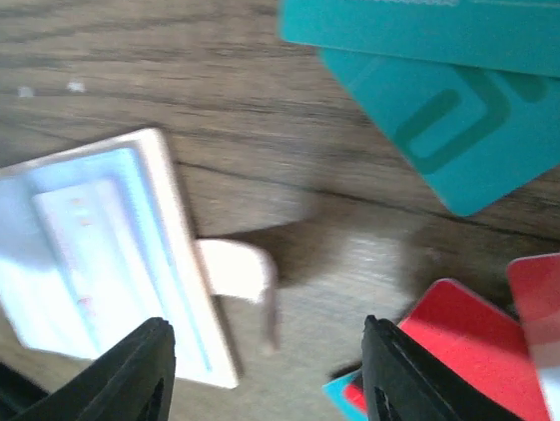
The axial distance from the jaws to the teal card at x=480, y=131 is 12 millimetres.
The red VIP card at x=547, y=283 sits 64 millimetres from the gripper's fingertips.
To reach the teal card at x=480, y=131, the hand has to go right.
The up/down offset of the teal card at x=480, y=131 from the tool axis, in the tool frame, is 49 millimetres up.
